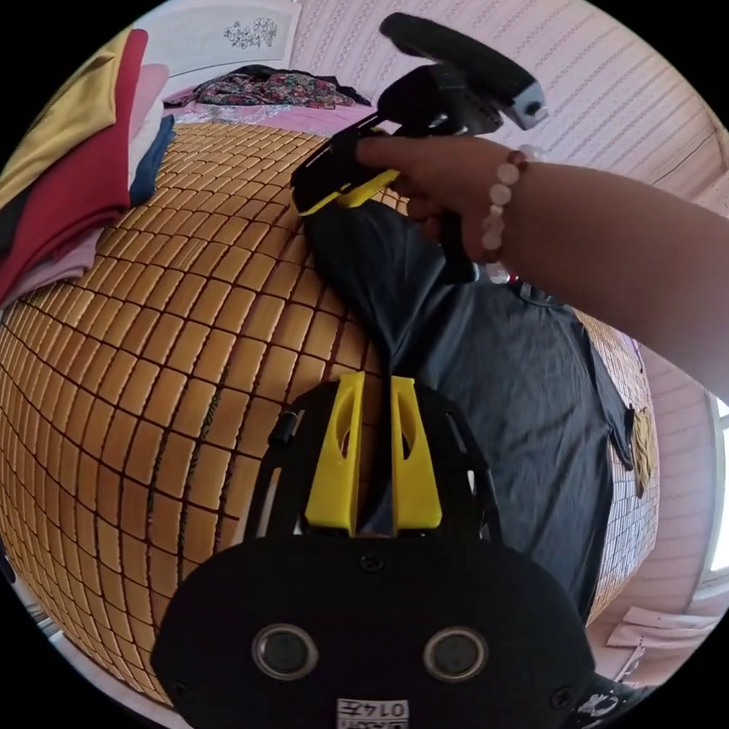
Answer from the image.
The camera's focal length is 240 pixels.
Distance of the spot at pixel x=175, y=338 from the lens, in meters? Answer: 0.154 m.
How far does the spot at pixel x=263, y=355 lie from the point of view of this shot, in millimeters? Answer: 173 mm.
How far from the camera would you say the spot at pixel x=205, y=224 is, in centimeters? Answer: 19.8 cm.
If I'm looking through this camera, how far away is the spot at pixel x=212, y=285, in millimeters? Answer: 178 mm.
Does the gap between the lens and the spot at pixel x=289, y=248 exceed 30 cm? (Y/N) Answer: N.
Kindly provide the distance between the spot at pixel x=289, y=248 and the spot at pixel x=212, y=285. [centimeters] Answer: 8.2 cm.
